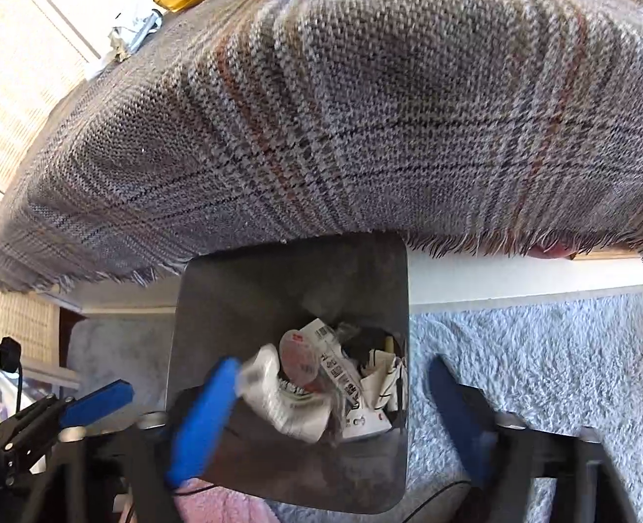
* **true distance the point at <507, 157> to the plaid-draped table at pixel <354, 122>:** 6.7 cm.
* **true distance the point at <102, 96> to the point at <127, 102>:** 8.3 cm.
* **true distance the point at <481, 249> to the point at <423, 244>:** 4.0 cm.
